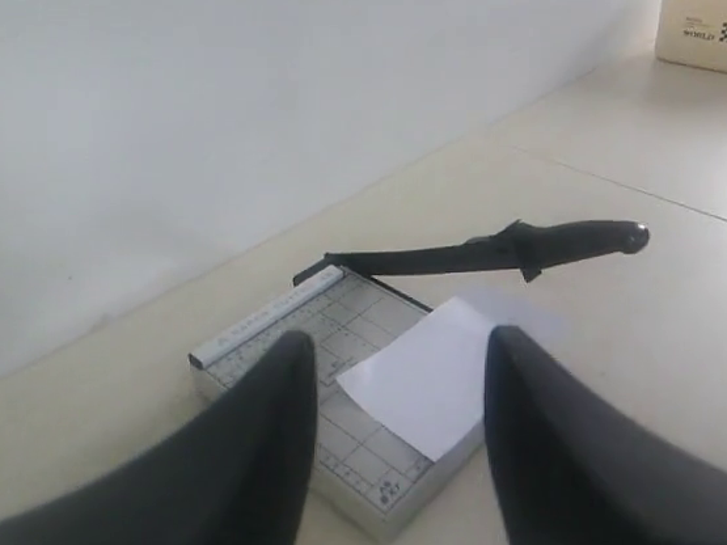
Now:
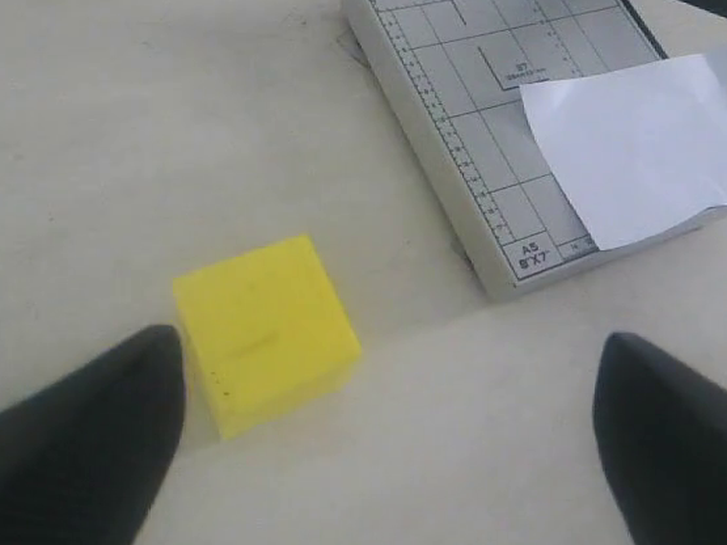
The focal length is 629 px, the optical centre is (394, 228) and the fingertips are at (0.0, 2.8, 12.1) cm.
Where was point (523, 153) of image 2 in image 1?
[356, 422]
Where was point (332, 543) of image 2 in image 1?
out of view
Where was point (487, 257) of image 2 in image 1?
[359, 509]
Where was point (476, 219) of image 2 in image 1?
[338, 485]
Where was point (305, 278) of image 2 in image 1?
out of view
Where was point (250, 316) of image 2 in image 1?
out of view
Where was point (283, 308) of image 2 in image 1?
out of view
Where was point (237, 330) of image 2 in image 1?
out of view
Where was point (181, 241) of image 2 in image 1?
out of view
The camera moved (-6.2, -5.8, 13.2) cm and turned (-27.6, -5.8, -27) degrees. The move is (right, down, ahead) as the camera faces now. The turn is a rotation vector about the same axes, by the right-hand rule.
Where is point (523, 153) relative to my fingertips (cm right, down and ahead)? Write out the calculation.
Match in image 1: (356, 422)
Lens distortion: small
With the camera's turn undone = (356, 422) rotated by (27.6, 5.8, 27) degrees = (407, 100)
Disparity in x = 407 − 523 = -116 px
Pixels from centre = 407 − 394 = 13 px
Depth = (focal length × move right − pixels from centre × move ahead) / disparity = (629 × (-6.2) − 13 × 13.2) / (-116) = (-3899.8 − 171.6) / (-116) = -4071.4 / (-116) = 35.1 cm
Right of the camera = (x − centre x) × depth / focal length = (523 − 394) × 35.1 / 629 = 7.2 cm
Down from the camera = (y − centre y) × depth / focal length = (153 − 228) × 35.1 / 629 = -4.2 cm
From the fingertips = (right, down, depth) − fingertips = (7.2, -4.2, 35.1) − (0.0, 2.8, 12.1) = (7.2, -7.0, 23.0) cm
Between the fingers? no
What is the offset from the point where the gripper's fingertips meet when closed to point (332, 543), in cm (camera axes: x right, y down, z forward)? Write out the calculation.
Match in image 1: out of view, so can't triangulate
Depth ≈ 28.5 cm
Right of the camera ≈ -2.8 cm
Down from the camera ≈ 14.1 cm
From the fingertips = (right, down, depth) − fingertips = (-2.8, 14.1, 28.5) − (0.0, 2.8, 12.1) = (-2.8, 11.3, 16.4) cm
Between the fingers? no
